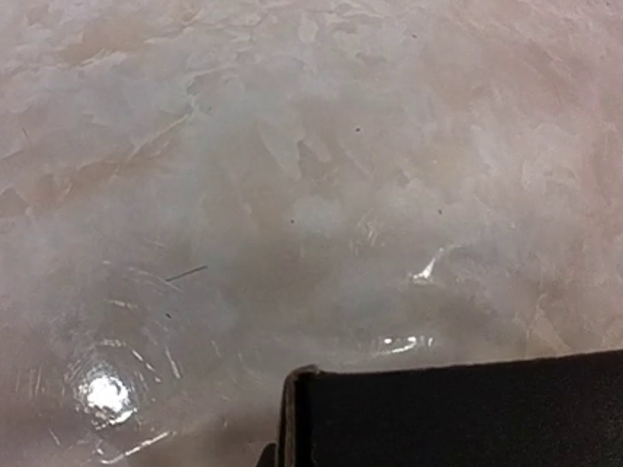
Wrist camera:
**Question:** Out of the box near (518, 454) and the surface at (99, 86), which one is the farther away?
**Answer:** surface at (99, 86)

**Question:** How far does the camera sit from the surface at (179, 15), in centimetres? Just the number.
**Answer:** 18.1

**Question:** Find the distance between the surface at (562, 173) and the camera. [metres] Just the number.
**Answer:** 0.195

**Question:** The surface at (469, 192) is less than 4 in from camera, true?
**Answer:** No.

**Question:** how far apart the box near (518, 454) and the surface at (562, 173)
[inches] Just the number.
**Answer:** 6.5

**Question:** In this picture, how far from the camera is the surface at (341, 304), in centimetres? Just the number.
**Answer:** 15.2

